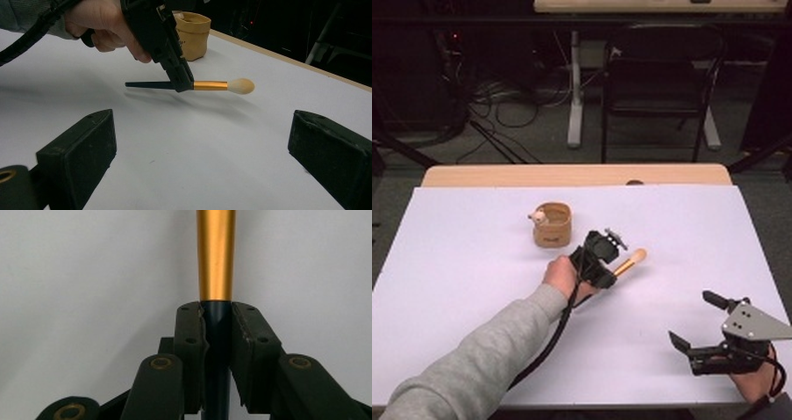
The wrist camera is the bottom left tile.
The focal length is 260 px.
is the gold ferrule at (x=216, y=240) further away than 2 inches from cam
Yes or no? Yes
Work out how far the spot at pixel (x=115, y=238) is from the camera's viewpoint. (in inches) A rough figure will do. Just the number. 5
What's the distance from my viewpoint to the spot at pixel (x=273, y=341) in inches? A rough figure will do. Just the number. 3
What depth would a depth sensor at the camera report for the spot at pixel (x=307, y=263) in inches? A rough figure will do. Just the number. 5
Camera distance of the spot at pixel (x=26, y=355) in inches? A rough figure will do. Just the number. 5
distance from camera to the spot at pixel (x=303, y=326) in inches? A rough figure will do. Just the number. 5
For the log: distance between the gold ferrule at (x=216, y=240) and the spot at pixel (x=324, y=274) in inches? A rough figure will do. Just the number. 3
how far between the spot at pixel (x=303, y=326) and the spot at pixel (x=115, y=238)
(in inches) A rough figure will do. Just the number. 4
